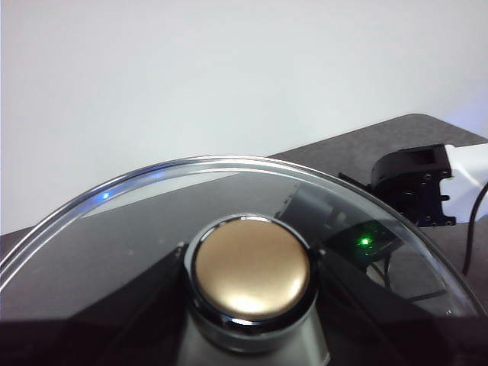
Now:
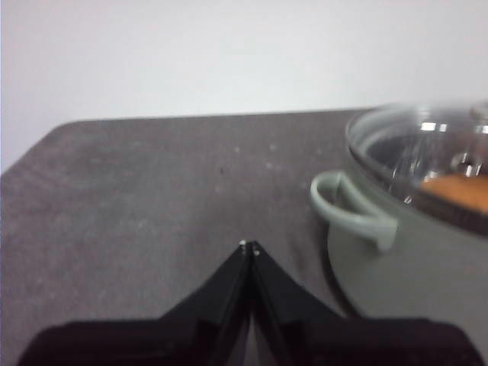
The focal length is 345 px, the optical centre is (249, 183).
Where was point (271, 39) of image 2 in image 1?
[137, 141]
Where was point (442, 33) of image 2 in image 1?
[273, 106]
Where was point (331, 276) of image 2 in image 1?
out of view
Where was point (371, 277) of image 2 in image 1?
out of view
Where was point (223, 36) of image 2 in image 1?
[92, 148]
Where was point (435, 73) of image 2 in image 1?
[276, 133]
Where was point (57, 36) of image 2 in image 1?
out of view
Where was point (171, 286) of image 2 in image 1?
out of view
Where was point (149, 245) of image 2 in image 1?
out of view
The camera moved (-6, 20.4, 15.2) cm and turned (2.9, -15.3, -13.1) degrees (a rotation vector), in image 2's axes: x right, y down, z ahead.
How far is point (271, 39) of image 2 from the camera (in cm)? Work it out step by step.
Same point in image 1: (137, 141)
Lens distortion: small
With the camera's turn undone = (137, 141) rotated by (-2.9, 15.3, 13.1) degrees = (242, 147)
Disparity in y = 147 - 39 = 108 px
Pixels from centre = 147 - 183 = -36 px
Depth = (focal length · move down - pixels from centre · move ahead) / disparity = (345 · 20.4 - (-36) · 15.2) / 108 = (7038 - (-547.2)) / 108 = 7585.2 / 108 = 70.2 cm
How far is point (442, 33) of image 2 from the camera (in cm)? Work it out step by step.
Same point in image 1: (273, 106)
Lens distortion: small
With the camera's turn undone = (273, 106) rotated by (-2.9, 15.3, 13.1) degrees = (384, 139)
Disparity in y = 139 - 33 = 106 px
Pixels from centre = 139 - 183 = -44 px
Depth = (focal length · move down - pixels from centre · move ahead) / disparity = (345 · 20.4 - (-44) · 15.2) / 106 = (7038 - (-668.8)) / 106 = 7706.8 / 106 = 72.7 cm
